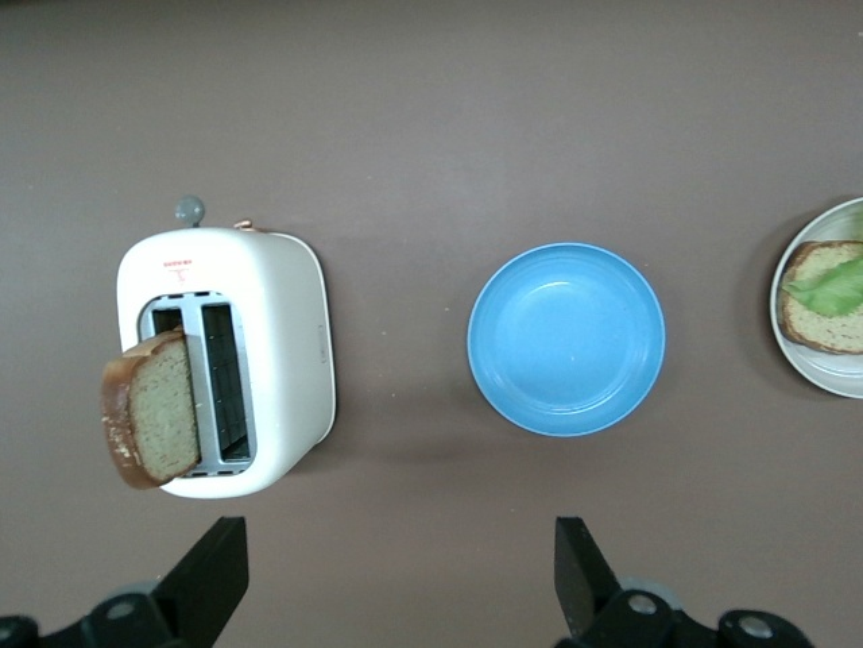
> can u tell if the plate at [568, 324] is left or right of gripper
Right
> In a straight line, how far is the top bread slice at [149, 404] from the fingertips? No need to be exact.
0.28 metres
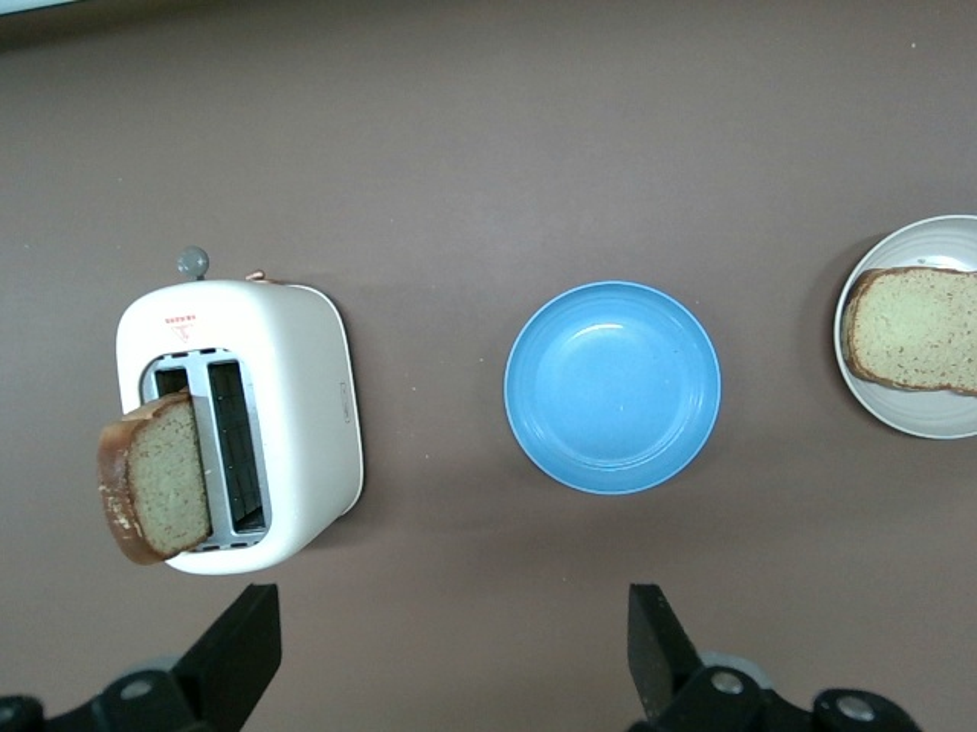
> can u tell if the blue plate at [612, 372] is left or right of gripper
Right
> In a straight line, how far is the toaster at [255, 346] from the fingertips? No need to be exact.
0.32 metres
